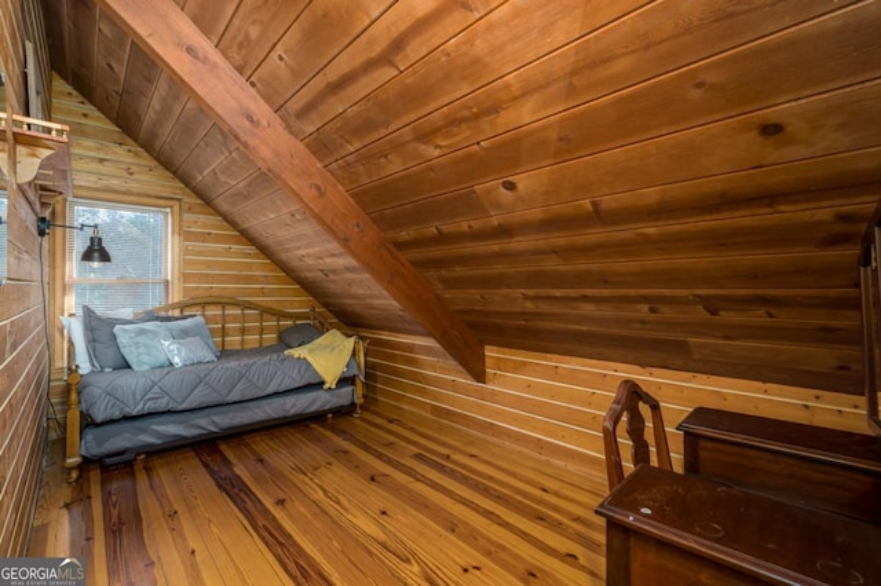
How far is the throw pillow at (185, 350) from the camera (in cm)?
308.8
